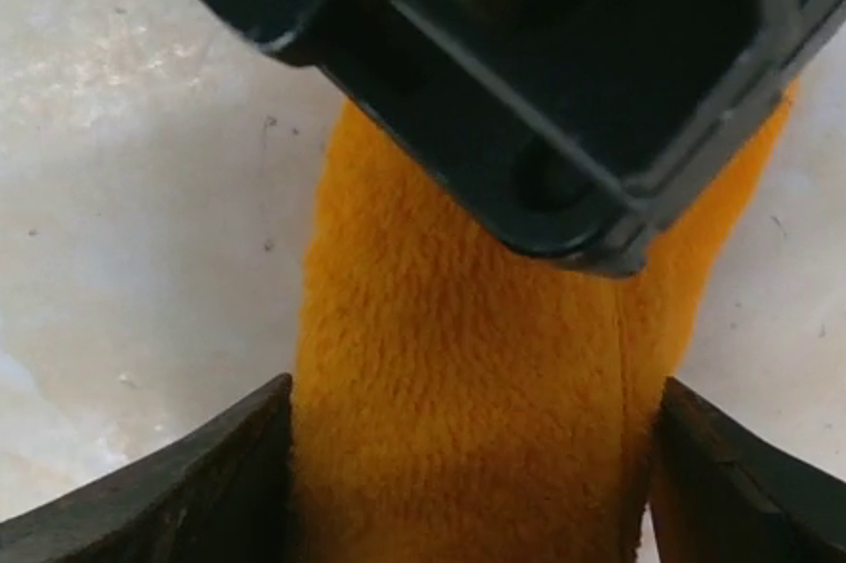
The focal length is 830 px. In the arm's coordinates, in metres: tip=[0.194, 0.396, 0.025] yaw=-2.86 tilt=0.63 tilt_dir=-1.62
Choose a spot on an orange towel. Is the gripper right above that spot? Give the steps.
Orange towel: at (484, 361)
Going straight down, the gripper lands at: (477, 390)
Offset right in the image ≈ -0.008 m
Offset up in the image ≈ 0.021 m
Image right, in the arm's axes = (cos(yaw), sin(yaw)) = (cos(-2.86), sin(-2.86)) = (-0.961, -0.278)
Image up, in the arm's axes = (-sin(yaw), cos(yaw)) = (0.278, -0.961)
Move = offset right × image right + offset up × image up = -0.008 × (-0.961, -0.278) + 0.021 × (0.278, -0.961) = (0.014, -0.018) m
Target = tip + move = (0.194, 0.396) + (0.014, -0.018) = (0.208, 0.378) m
Length of the move = √(0.014² + (-0.018)²) = 0.023 m
Lined up (within 0.02 m)? 0.023 ≥ 0.02, so no
